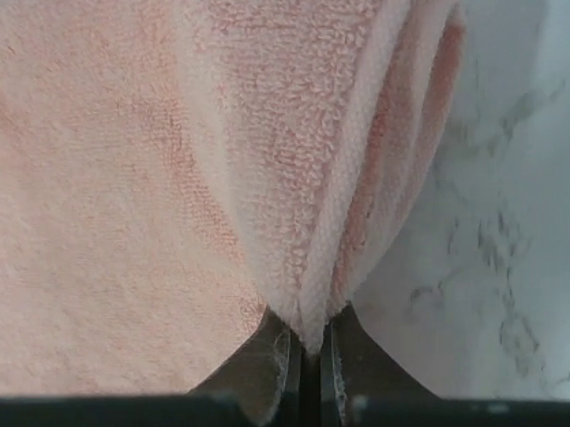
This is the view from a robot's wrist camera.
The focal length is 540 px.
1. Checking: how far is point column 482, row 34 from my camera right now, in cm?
~13.6 cm.
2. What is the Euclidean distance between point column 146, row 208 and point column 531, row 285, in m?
~0.126 m.
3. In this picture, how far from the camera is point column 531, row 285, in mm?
~152 mm.
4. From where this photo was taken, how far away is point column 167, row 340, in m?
~0.203 m.
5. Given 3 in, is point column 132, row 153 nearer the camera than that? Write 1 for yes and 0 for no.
0
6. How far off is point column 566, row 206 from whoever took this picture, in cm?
~14.0 cm.
